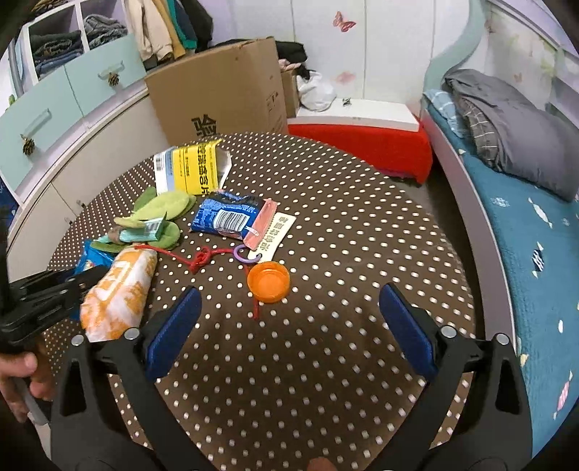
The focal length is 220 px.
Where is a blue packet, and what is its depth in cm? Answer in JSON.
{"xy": [228, 214], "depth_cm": 18.8}
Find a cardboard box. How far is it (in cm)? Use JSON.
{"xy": [217, 94], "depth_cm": 62.0}
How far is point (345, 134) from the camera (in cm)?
102.3
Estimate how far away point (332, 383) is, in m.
0.113
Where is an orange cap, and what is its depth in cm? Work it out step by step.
Position in the image: (269, 282)
Edges: (246, 282), (290, 282)
Span in pixels = 290 - 246 = 44 px
True span ≈ 3.1 cm
Depth = focal length × true span / span in pixels = 220 × 3.1 / 44 = 15.5 cm
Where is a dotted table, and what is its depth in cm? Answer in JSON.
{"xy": [362, 217], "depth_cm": 19.5}
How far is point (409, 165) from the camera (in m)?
1.062
